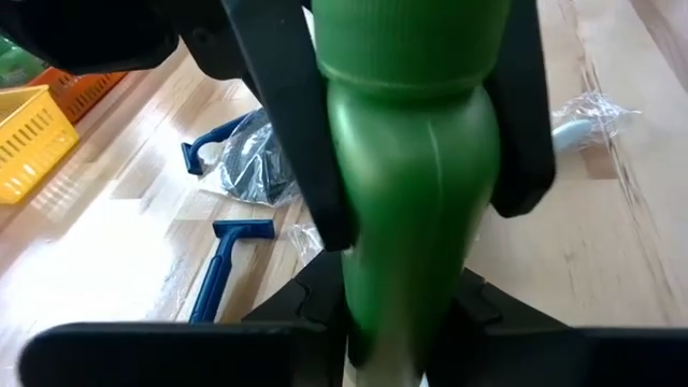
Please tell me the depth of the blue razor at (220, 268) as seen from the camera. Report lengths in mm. 192 mm
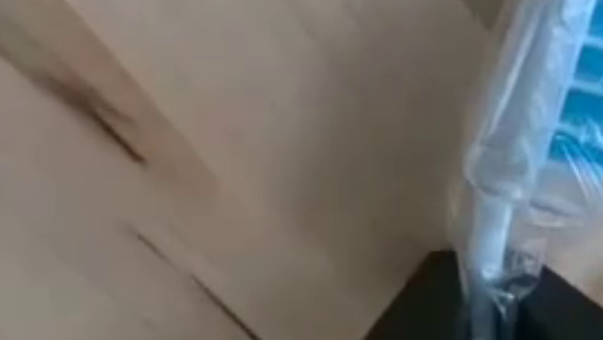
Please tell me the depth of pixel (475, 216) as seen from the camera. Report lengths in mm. 100 mm
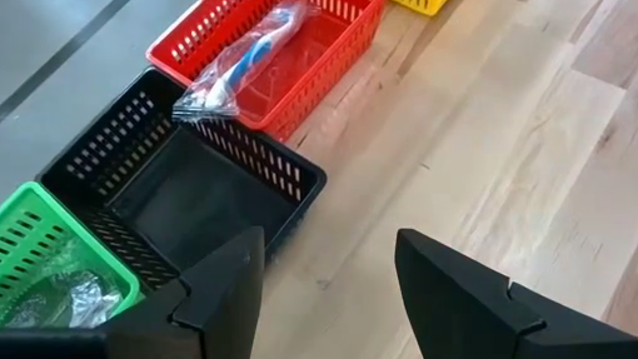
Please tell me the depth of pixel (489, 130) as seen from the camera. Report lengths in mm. 291 mm
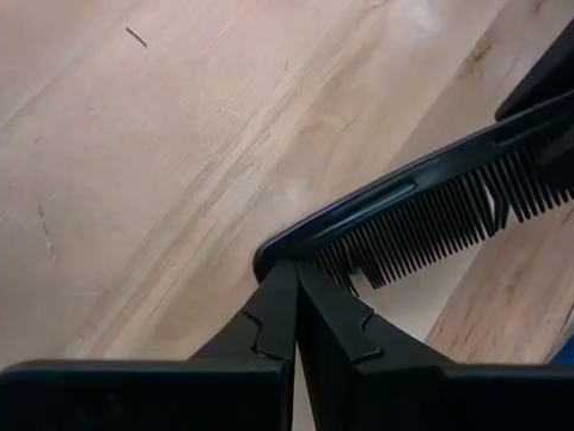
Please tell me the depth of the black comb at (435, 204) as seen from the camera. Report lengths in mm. 97 mm
